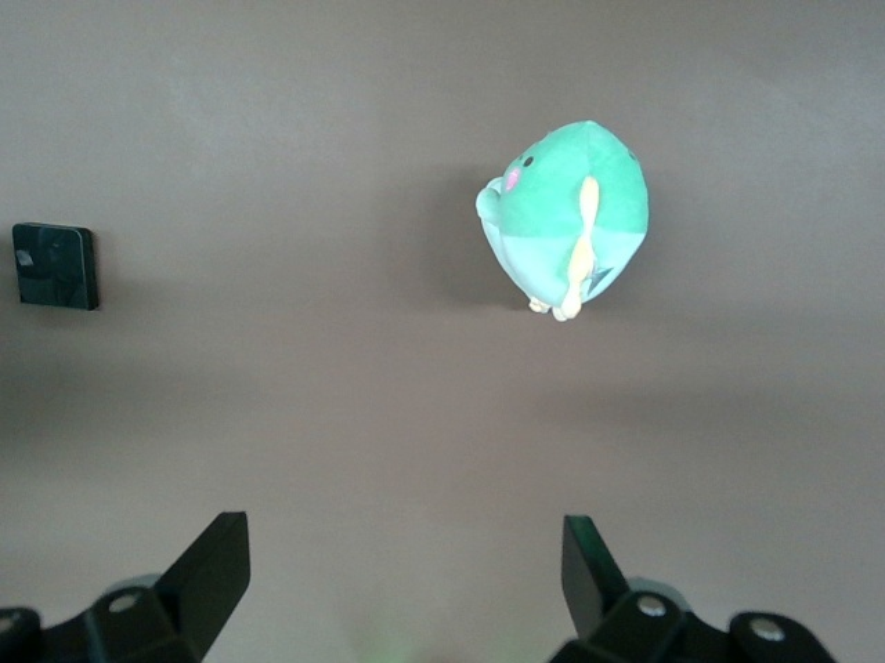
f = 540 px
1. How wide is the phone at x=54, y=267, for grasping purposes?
8.0 cm
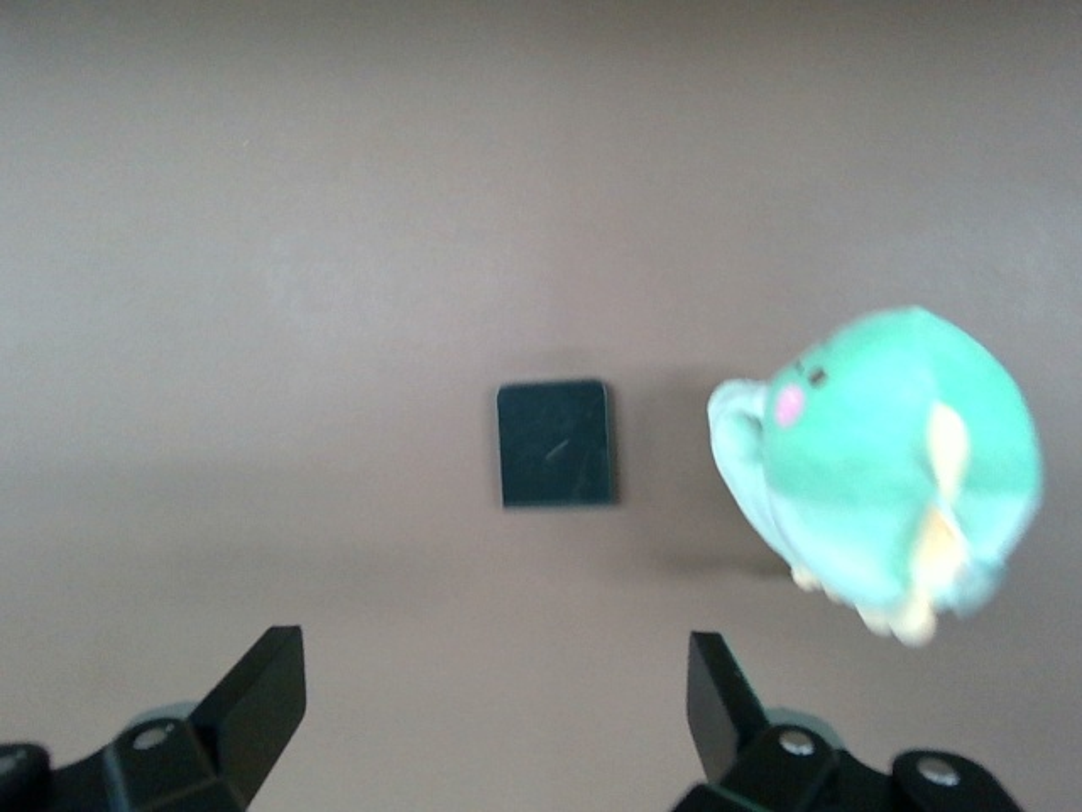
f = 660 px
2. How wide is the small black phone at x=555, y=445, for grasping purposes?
7.5 cm
